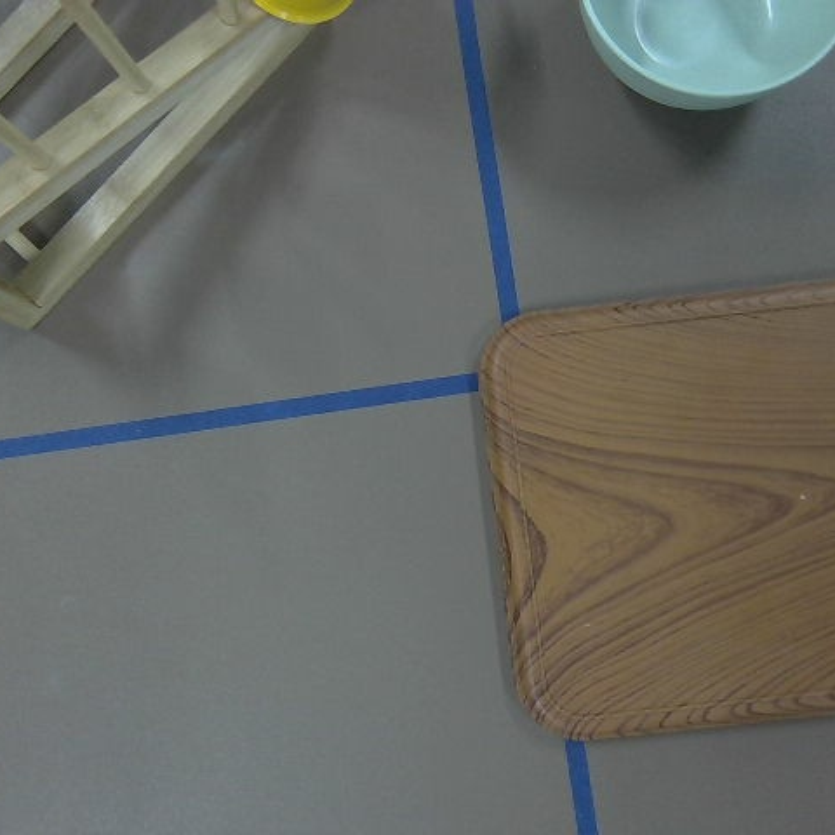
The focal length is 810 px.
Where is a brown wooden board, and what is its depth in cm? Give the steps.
Location: (738, 474)
Endpoints: (726, 294), (772, 719)
Span in pixels = √((772 - 726)² + (719 - 294)²) = 427 px
Real span ≈ 21.4 cm
Depth = focal length × real span / span in pixels = 810 × 21.4 / 427 = 40.6 cm
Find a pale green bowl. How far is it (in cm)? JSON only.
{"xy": [688, 53], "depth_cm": 43.0}
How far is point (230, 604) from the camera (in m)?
0.422
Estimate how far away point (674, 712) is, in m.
0.401
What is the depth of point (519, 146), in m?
0.435
